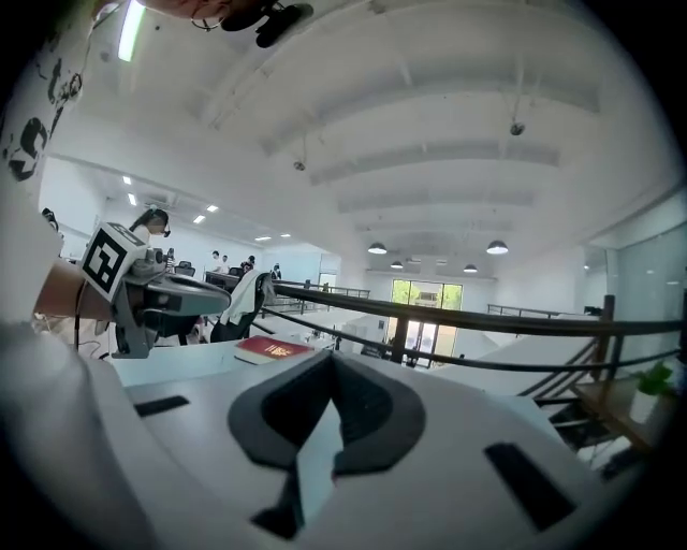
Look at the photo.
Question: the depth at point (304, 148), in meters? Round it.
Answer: 2.58

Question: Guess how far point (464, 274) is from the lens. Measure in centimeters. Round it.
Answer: 486

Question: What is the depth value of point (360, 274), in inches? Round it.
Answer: 244

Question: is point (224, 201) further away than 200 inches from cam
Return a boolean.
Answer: False

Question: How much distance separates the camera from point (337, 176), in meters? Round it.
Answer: 3.40

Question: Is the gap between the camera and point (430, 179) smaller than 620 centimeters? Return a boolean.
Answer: True

